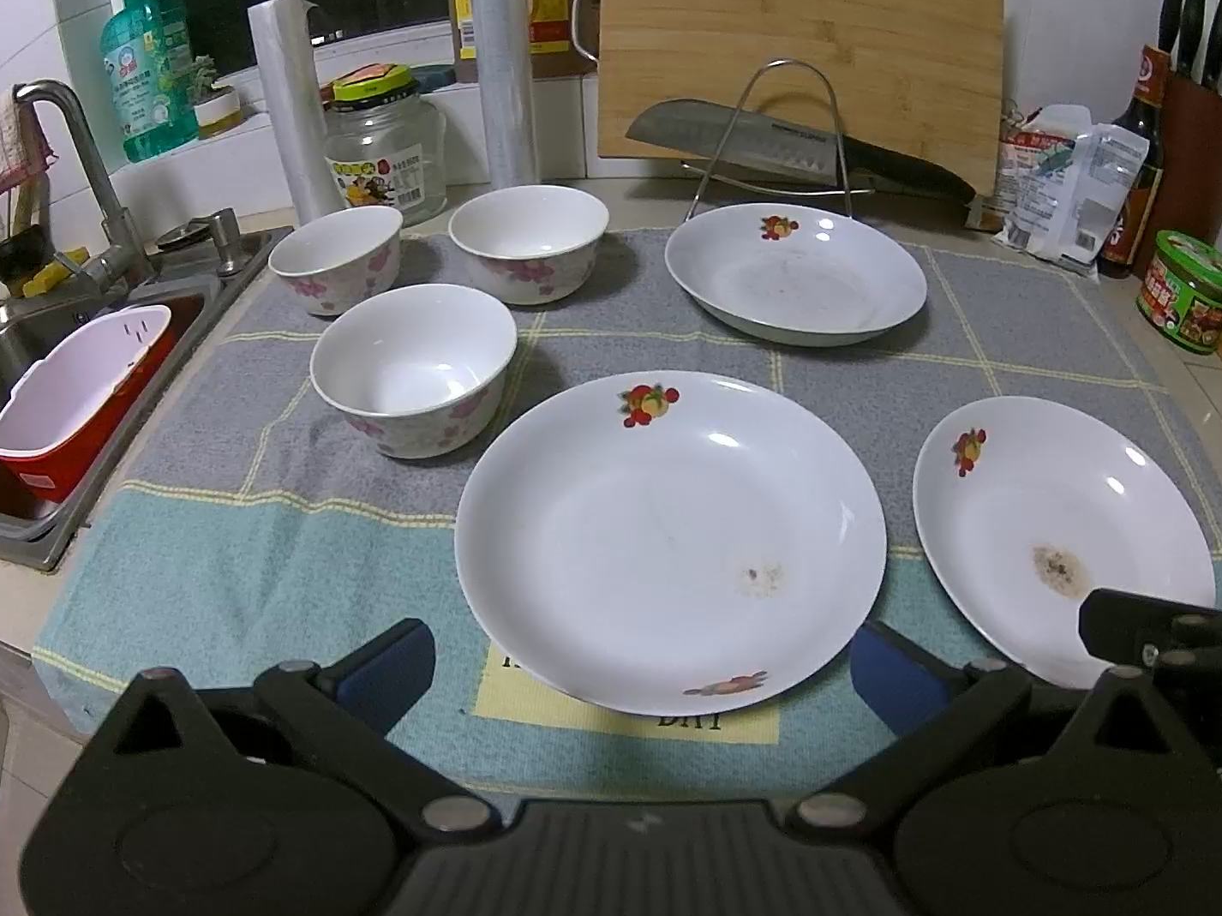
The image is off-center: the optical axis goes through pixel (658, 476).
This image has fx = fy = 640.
Query: Estimate the offset from the camera to the dark bottle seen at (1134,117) in mm, expressed along x right, y up, z backward.
Result: 453, 330, -389
